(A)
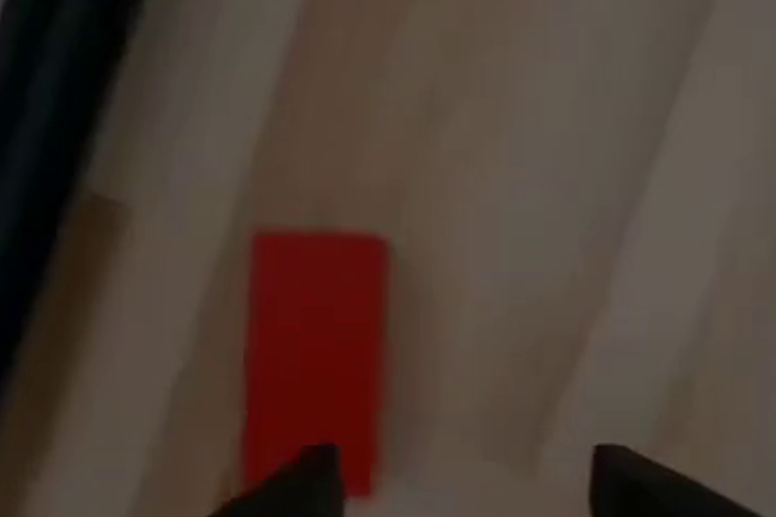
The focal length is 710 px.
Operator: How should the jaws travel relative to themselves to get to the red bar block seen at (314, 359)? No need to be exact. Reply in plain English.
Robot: The displacement from the fingertips to the red bar block seen at (314, 359) in the end-effector frame is 3 cm left, 0 cm up and 5 cm forward.
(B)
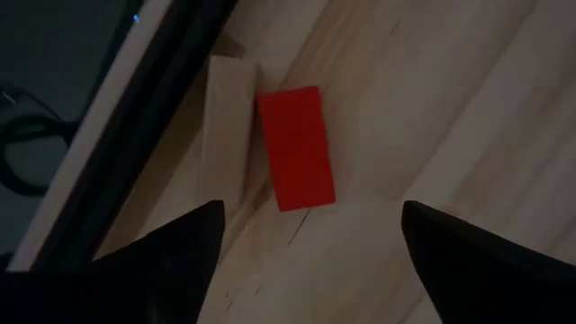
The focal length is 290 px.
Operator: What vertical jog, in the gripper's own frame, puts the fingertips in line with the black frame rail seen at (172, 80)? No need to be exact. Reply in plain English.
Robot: On the wrist cam picture, the black frame rail seen at (172, 80) is away from where the fingers aim, vertically, by 5 cm up.
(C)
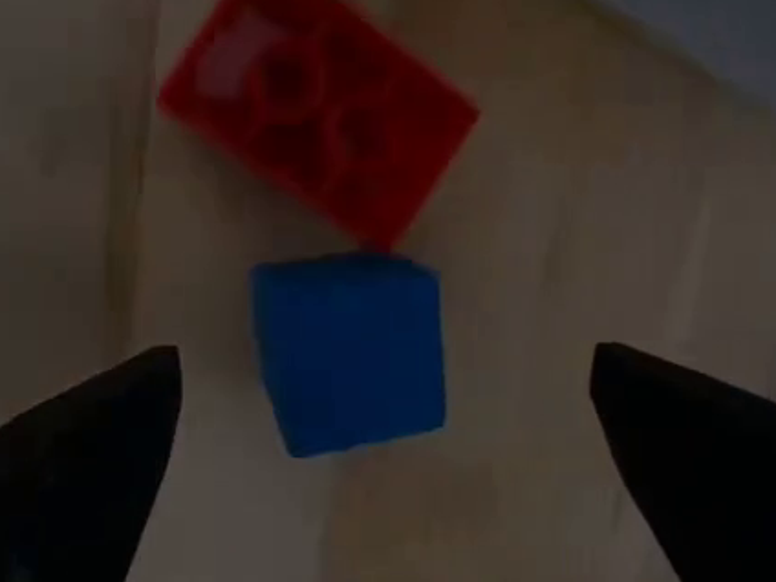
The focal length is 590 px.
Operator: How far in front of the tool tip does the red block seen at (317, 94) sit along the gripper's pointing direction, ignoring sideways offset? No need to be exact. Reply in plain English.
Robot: In the gripper's forward direction, the gap from the tips to the red block seen at (317, 94) measures 1 cm.
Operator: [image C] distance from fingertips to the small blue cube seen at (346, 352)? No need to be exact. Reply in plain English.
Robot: The small blue cube seen at (346, 352) lies roughly 1 cm from the fingertips.
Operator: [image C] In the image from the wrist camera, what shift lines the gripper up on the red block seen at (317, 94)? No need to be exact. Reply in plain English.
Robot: Depth aside, aligning with the red block seen at (317, 94) needs a move of 1 cm left and 5 cm up.
